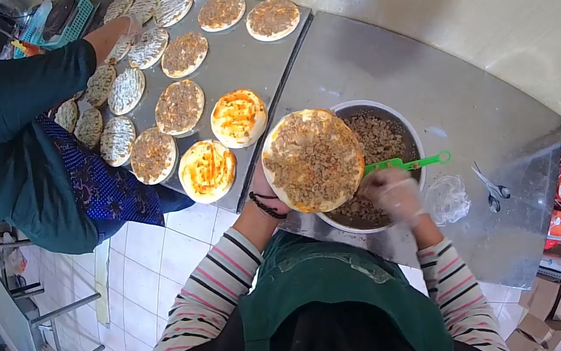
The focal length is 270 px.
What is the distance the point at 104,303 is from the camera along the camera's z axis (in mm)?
1422

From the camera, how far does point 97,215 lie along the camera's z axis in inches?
23.18

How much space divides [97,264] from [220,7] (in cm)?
170.9

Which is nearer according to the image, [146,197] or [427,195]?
[427,195]

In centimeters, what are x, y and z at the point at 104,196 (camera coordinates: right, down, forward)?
(-49.5, 5.6, 62.4)

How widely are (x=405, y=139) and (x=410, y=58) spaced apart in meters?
0.295

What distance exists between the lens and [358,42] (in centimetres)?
64.4

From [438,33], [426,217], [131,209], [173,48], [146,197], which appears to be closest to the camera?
[426,217]

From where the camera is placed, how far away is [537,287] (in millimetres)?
853

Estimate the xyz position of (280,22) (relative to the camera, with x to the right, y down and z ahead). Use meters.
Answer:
(-0.016, -0.410, 0.639)

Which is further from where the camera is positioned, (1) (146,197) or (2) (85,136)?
(1) (146,197)

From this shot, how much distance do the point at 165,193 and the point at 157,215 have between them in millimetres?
190

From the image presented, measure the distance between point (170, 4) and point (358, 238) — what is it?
916mm

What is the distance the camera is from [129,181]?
2.540ft

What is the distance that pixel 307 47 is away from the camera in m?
0.664

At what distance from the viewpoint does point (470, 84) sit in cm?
58.1

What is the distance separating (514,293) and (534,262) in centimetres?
92.7

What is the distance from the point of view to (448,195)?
55.7cm

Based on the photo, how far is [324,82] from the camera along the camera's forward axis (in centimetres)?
65.4

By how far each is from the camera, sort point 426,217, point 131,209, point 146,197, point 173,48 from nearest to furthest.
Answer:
1. point 426,217
2. point 173,48
3. point 131,209
4. point 146,197

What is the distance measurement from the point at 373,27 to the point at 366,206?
0.503 metres

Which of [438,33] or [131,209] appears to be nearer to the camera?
[438,33]

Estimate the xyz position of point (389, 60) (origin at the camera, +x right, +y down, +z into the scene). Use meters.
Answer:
(0.283, -0.313, 0.629)
